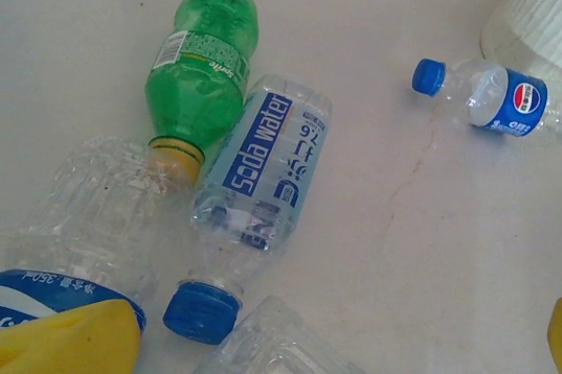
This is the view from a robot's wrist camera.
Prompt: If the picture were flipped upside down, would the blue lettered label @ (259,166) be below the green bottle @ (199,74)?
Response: no

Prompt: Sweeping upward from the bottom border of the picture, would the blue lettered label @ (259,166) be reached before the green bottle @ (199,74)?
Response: yes

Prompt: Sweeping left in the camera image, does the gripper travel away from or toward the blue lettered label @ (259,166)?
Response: toward

